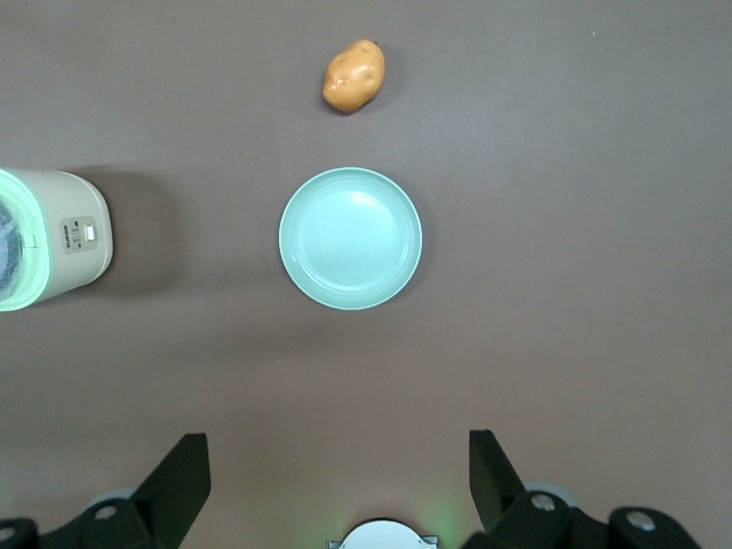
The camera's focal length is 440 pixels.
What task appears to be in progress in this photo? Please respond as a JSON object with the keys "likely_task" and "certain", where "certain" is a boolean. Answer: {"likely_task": "picking up the potato and placing it on the plate", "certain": false}
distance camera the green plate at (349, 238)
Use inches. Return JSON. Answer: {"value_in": 24.5}
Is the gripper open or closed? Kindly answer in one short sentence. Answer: The gripper is open, with its two black fingers set wide apart.
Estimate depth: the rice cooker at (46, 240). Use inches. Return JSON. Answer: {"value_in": 19.0}
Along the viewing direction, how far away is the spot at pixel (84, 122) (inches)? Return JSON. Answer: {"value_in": 23.9}
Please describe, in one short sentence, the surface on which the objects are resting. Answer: The objects are resting on a plain, smooth, greyish-brown surface.
